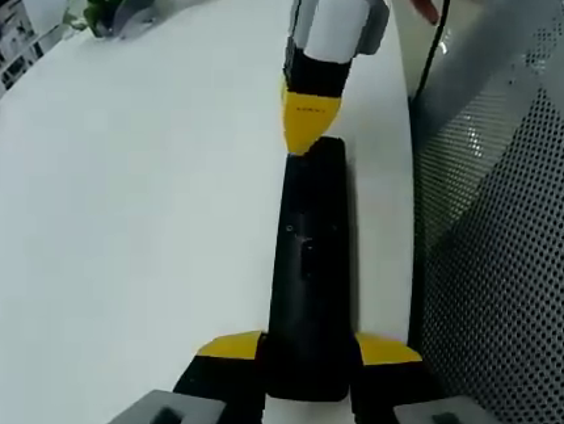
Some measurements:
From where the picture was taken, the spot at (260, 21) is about 33.5 centimetres away.
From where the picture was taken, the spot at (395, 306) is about 12.7 centimetres away.
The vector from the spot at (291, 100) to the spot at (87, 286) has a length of 17.5 centimetres.
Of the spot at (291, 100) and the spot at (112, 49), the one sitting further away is the spot at (112, 49).
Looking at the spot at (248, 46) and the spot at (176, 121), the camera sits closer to the spot at (176, 121).
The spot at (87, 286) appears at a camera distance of 14.9 centimetres.
